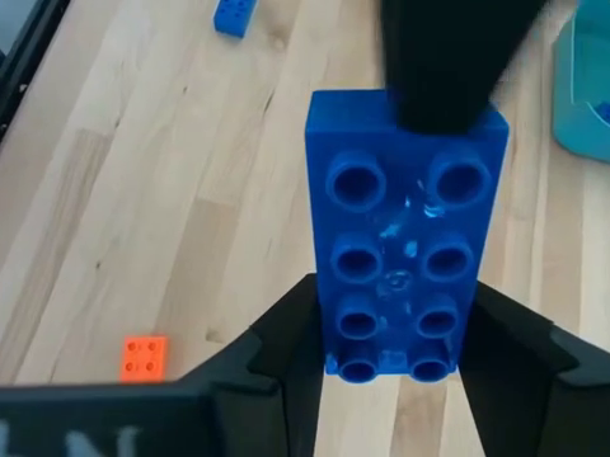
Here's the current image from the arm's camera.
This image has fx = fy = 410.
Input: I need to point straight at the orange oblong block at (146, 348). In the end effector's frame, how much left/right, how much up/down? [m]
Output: 0.176m to the left; 0.161m down.
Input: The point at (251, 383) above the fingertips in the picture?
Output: No.
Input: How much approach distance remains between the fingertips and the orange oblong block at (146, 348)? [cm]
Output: ~19.4cm.
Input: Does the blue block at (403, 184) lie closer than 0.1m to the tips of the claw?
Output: Yes.
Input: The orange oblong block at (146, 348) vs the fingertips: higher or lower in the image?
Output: Lower.
